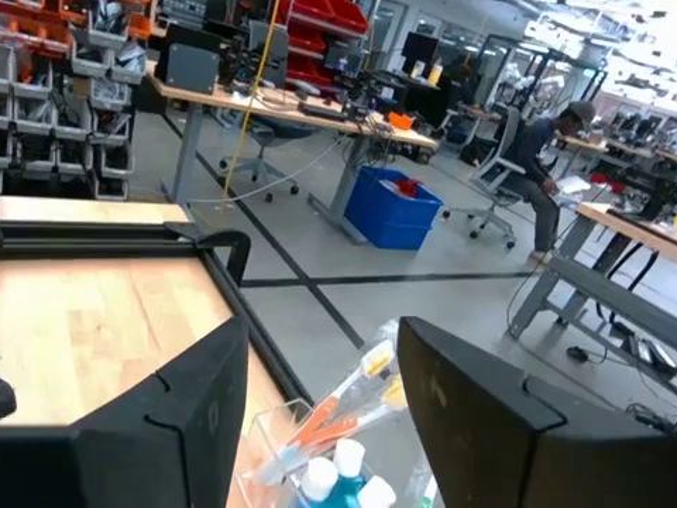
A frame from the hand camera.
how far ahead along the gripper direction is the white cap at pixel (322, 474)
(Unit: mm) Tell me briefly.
157 mm more.
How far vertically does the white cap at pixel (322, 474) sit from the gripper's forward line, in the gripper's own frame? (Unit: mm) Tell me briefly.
Just 208 mm down.
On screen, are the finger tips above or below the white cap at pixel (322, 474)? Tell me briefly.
The finger tips appear above the white cap at pixel (322, 474) in the 2D image.
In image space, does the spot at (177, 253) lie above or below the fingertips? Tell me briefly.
The spot at (177, 253) appears above the fingertips in the image.
